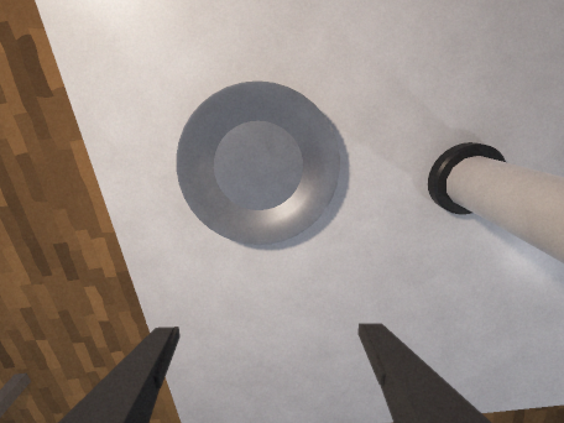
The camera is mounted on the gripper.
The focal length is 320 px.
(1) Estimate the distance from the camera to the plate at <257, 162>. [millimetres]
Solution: 404
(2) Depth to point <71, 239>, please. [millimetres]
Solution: 1142
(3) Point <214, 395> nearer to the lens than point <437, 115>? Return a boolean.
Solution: false
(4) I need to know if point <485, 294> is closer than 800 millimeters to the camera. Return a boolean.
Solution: true
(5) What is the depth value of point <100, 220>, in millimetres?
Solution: 1126
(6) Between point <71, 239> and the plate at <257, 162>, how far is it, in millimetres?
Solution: 1076
